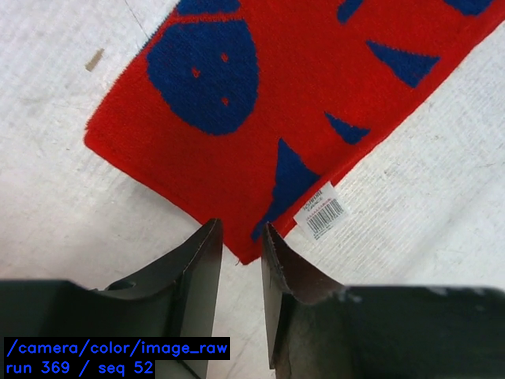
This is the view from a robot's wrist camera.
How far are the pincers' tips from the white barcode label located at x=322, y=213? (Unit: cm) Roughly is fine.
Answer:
Measured from the fingertips, the white barcode label located at x=322, y=213 is 6 centimetres away.
